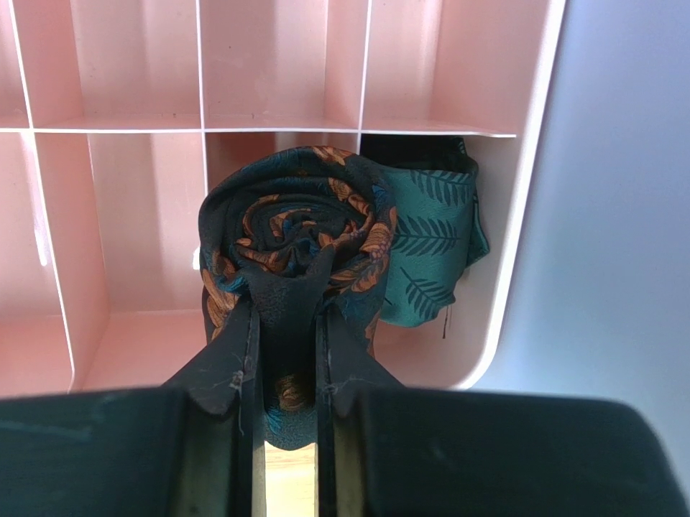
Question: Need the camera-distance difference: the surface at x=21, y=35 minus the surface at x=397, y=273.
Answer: -5.2 centimetres.

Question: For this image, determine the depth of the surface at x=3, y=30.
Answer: 18.9 centimetres.

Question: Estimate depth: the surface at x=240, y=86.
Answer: 22.3 centimetres.

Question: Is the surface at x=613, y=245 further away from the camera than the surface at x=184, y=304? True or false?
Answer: False.

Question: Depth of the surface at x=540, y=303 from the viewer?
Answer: 19.8 centimetres.

